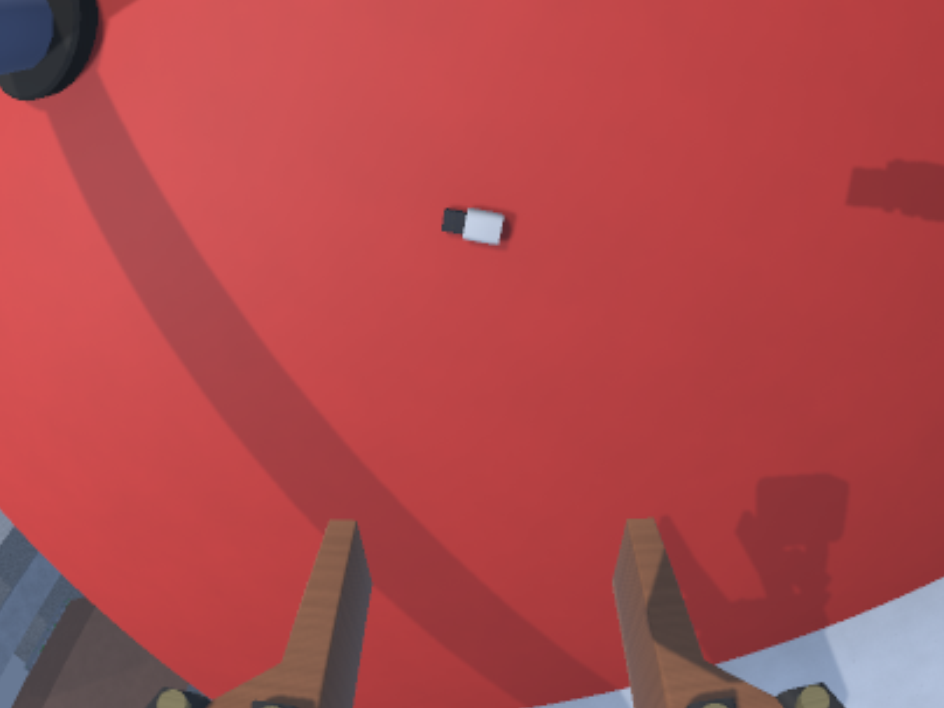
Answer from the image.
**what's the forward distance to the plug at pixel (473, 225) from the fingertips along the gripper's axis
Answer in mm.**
223 millimeters

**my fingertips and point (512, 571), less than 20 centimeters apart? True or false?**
false

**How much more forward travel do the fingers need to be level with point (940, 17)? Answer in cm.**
22.3 centimeters

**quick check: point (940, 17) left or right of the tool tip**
right

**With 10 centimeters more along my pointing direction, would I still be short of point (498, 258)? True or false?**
true

